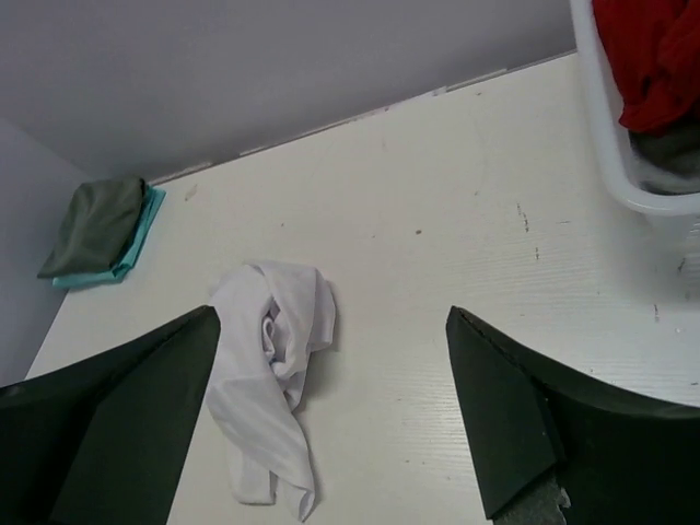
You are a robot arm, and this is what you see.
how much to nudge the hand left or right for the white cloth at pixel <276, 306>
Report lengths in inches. Left 2.8 inches.
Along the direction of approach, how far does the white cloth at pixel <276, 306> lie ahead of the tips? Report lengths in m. Approx. 0.163 meters.
